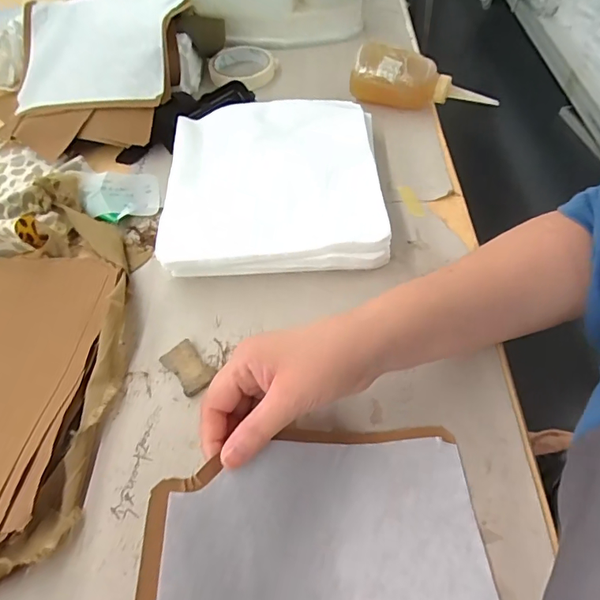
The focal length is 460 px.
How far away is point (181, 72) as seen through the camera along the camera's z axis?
1.894 ft

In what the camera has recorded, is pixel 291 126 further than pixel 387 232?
Yes

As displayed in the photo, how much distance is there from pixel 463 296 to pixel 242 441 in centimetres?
17.6

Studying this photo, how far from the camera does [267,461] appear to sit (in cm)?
29.2

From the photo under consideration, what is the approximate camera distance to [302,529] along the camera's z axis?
0.958ft

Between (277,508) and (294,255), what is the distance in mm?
216

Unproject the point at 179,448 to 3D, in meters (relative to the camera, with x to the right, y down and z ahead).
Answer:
(-0.092, 0.113, 0.347)

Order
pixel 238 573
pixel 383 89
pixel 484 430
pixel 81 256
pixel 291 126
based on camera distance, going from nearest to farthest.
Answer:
pixel 238 573
pixel 484 430
pixel 81 256
pixel 291 126
pixel 383 89

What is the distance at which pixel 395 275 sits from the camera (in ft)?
1.411

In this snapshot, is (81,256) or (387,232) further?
(81,256)

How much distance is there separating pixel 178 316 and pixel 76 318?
3.42 inches

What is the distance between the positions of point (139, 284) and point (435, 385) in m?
0.284

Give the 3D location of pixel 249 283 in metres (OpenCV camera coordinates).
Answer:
(-0.048, -0.016, 0.435)

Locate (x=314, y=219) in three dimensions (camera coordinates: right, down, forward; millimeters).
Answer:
(14, -79, 452)

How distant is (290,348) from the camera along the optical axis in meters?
0.285

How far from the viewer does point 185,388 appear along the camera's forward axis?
1.217 ft

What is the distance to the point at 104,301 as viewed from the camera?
0.394 m

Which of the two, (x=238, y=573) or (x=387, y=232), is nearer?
(x=238, y=573)

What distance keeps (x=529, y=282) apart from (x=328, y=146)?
26.0 cm

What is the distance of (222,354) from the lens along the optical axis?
15.37 inches

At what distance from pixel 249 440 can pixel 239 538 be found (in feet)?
0.189

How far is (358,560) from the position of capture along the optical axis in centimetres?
29.2

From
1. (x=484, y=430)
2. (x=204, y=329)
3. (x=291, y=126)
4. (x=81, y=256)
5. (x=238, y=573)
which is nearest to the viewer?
(x=238, y=573)
